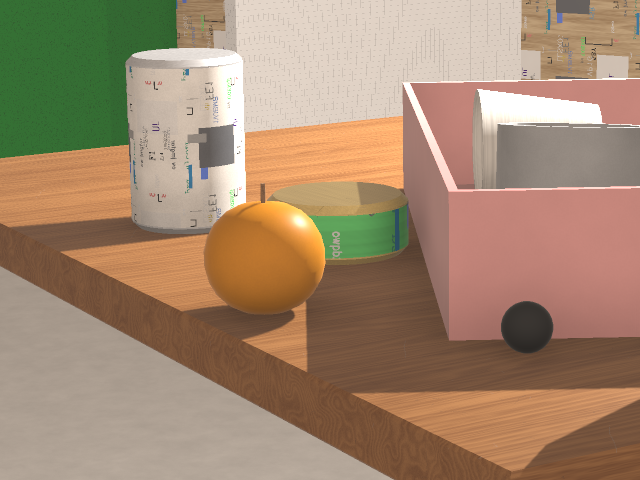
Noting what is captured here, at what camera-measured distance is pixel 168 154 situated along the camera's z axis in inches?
45.70

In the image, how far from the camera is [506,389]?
0.840 metres

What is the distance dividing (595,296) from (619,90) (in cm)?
40.5

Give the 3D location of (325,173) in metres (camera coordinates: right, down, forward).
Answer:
(0.004, -0.049, 1.374)

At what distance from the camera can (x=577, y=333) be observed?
3.023 ft

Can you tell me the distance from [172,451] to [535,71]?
6.456 ft

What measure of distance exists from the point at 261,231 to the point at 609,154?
230mm

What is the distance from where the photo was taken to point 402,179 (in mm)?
1345

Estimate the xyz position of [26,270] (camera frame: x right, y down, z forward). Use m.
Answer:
(-0.186, 0.019, 1.180)

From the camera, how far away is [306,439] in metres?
3.685

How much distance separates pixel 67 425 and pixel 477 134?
2.649m

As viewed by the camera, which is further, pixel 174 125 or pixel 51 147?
pixel 51 147

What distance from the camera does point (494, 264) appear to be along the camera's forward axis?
2.997ft

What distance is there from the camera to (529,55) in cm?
515.3

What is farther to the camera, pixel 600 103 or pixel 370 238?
pixel 600 103

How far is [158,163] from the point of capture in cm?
116.4

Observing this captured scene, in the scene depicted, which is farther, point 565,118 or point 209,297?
point 565,118
